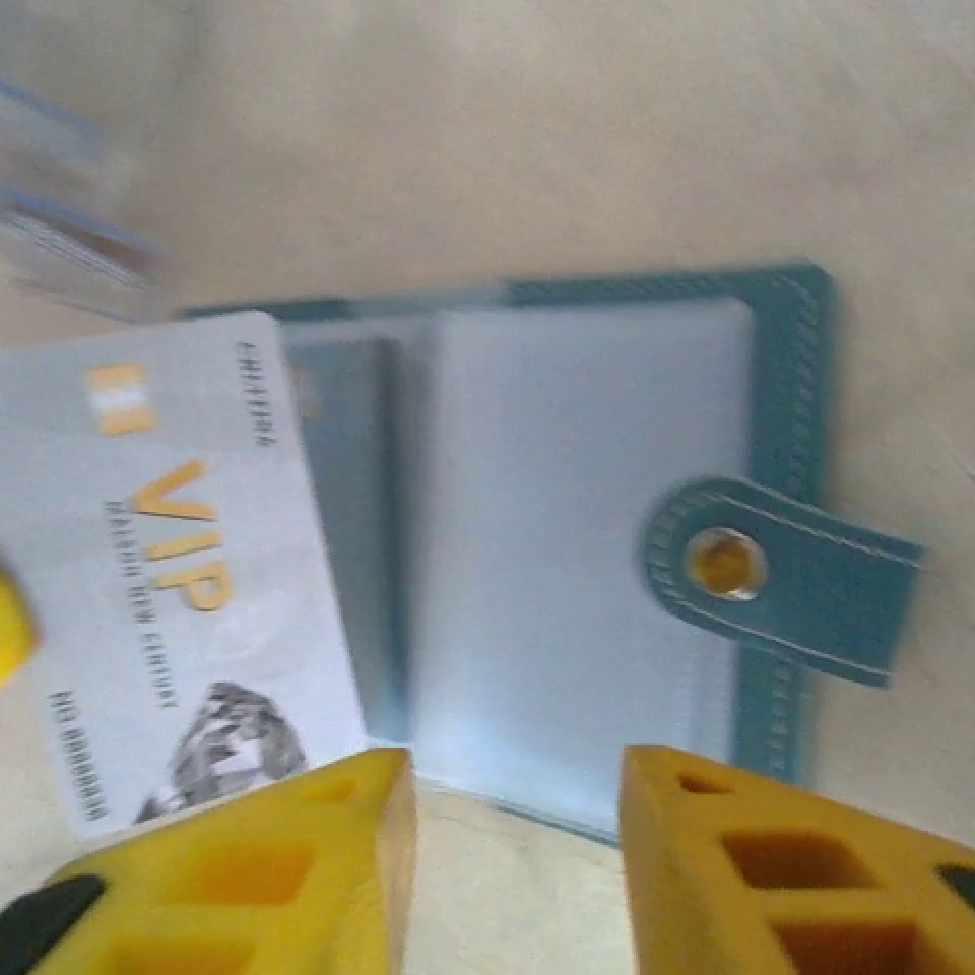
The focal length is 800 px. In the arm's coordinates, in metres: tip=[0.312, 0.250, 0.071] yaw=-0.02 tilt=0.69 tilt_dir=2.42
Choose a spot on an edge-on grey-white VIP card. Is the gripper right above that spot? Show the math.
Edge-on grey-white VIP card: pixel (167, 588)
Going straight down, the gripper lands at: (668, 688)
Offset right in the picture ≈ -0.074 m
Offset up in the picture ≈ 0.018 m
Picture right, in the arm's axes = (cos(yaw), sin(yaw)) = (cos(-0.02), sin(-0.02)) = (1.000, -0.020)
Picture up, in the arm's axes = (-sin(yaw), cos(yaw)) = (0.020, 1.000)
Move = offset right × picture right + offset up × picture up = -0.074 × (1.000, -0.020) + 0.018 × (0.020, 1.000) = (-0.074, 0.019) m
Goal = tip + move = (0.312, 0.250) + (-0.074, 0.019) = (0.238, 0.269) m
Length of the move = √((-0.074)² + 0.019²) = 0.076 m
Lined up (within 0.02 m)? 0.076 ≥ 0.02, so no
